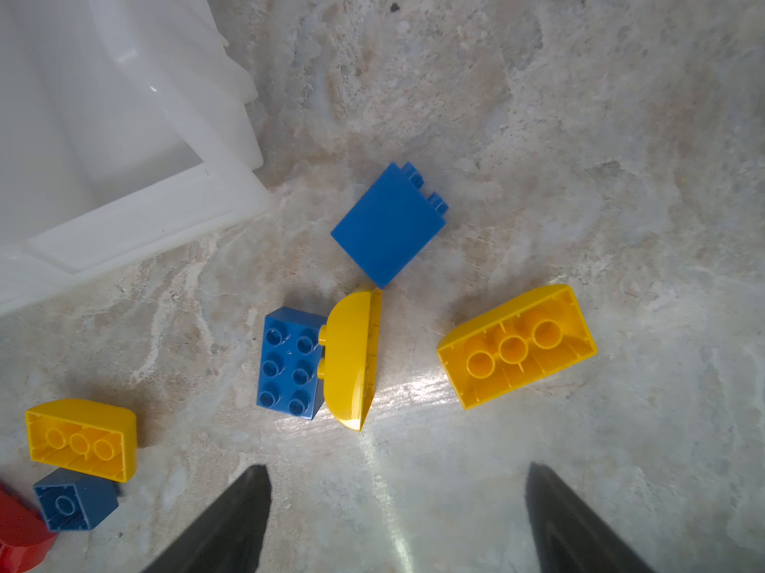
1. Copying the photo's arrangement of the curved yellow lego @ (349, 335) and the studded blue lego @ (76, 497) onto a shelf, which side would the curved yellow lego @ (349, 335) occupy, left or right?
right
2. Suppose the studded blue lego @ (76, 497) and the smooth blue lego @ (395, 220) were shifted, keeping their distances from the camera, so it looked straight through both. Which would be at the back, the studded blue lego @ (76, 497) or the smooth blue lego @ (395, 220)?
the studded blue lego
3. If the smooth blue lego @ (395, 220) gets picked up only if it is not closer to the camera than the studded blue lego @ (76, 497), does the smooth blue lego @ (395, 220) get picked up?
no
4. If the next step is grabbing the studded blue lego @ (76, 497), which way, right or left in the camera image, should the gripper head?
left
